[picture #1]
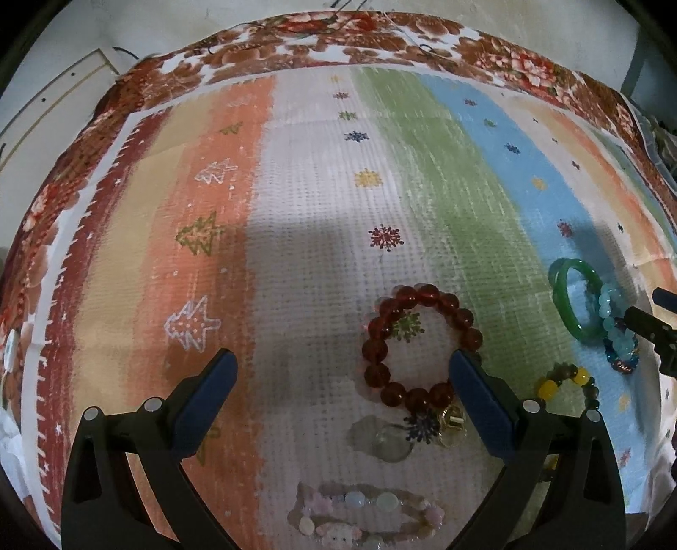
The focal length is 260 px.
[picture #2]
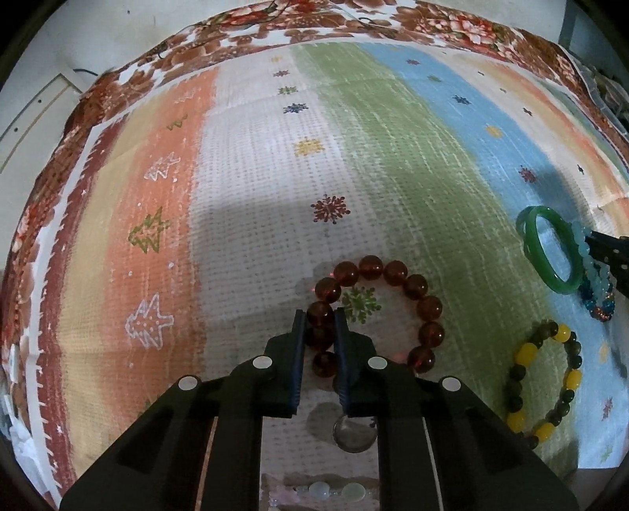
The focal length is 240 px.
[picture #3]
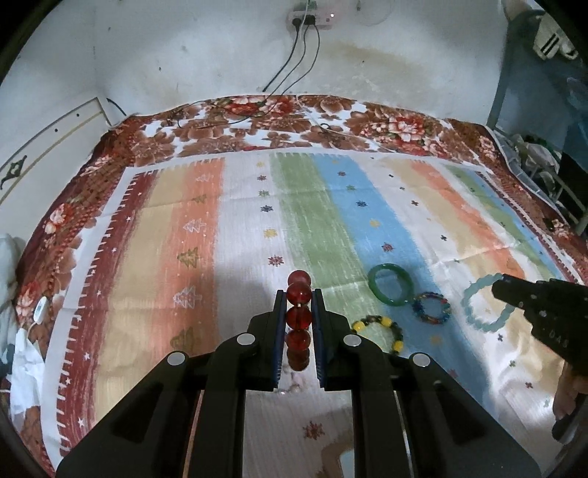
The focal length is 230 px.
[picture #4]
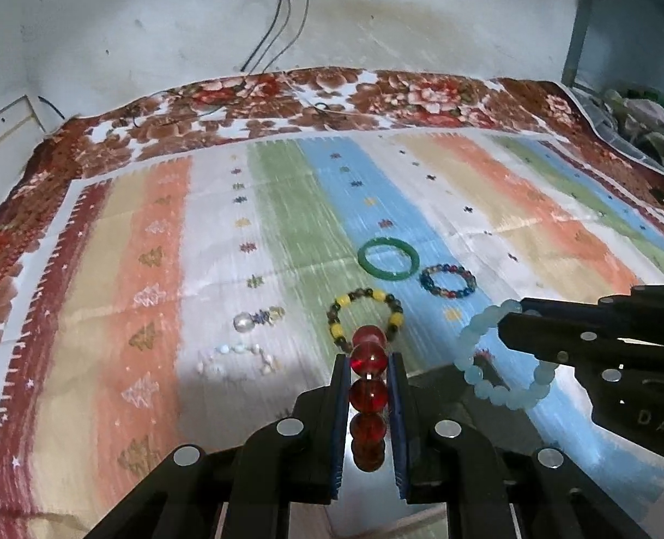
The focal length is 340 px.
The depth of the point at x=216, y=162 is 61 cm.
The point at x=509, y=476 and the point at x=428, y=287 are 32 cm apart.
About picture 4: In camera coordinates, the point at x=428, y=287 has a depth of 37 cm.
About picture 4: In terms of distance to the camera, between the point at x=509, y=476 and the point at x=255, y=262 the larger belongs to the point at x=255, y=262.
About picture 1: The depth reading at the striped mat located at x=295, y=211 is 18 cm.
